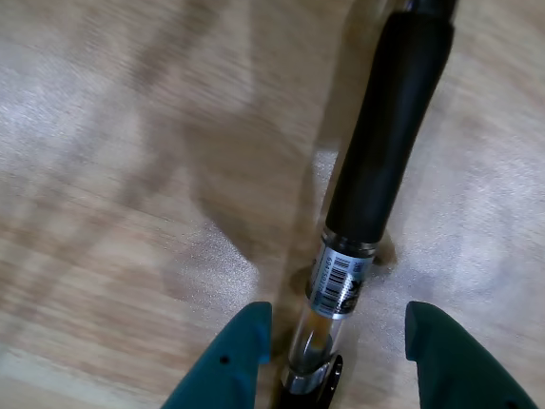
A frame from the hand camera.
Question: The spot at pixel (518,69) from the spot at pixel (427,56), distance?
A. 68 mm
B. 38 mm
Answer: B.

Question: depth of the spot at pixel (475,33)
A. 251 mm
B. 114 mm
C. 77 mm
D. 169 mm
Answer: B.

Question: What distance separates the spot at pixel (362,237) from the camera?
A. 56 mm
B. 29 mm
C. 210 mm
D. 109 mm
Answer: D.

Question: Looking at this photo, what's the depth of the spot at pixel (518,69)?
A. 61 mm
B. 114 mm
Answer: B.

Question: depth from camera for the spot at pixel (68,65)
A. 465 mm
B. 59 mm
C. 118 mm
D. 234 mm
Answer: C.

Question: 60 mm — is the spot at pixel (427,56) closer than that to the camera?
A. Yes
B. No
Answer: B.

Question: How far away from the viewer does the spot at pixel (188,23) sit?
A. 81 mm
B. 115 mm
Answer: B.

